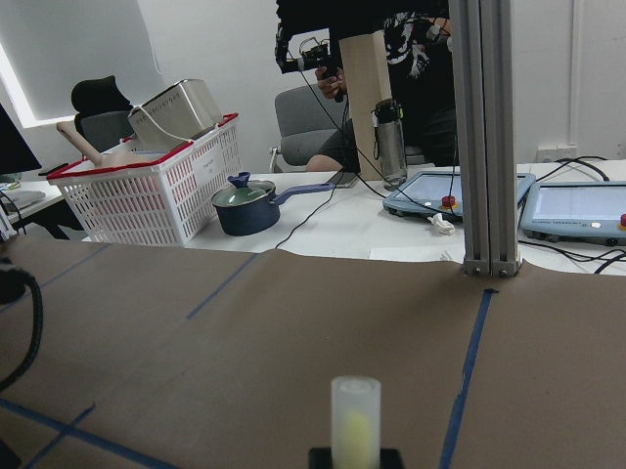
The point at (x=331, y=334) — depth?
Close to 56.7 centimetres.

Estimate how far the point at (x=5, y=425) lies from the point at (x=66, y=317) in the physical scene.
My estimate is 23.7 centimetres.

Would you say the point at (x=66, y=317) is behind the point at (x=5, y=425), depth-wise, from the camera's view? Answer yes or no.
yes

Please report the distance between the lens and the point at (x=132, y=436).
48.2 centimetres, roughly.

How far does the camera sit from the point at (x=555, y=359)?
It's roughly 45.8 centimetres from the lens.

Is the point at (x=204, y=226) further back in the scene than the point at (x=76, y=344)? Answer yes or no.
yes

How much is the distance from the point at (x=76, y=344) to the point at (x=204, y=226)?
~60.9 centimetres

